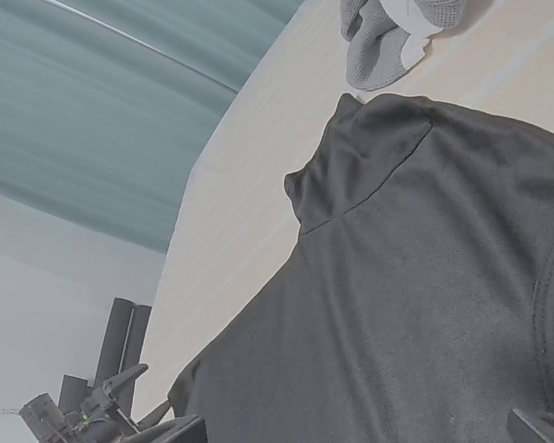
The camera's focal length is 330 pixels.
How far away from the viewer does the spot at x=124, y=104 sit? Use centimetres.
173.5 cm
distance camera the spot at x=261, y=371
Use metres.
0.303 m
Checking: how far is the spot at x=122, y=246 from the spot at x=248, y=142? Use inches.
89.6 in
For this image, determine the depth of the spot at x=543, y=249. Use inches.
4.7 in
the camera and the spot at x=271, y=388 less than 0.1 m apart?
No
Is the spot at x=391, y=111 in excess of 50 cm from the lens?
No
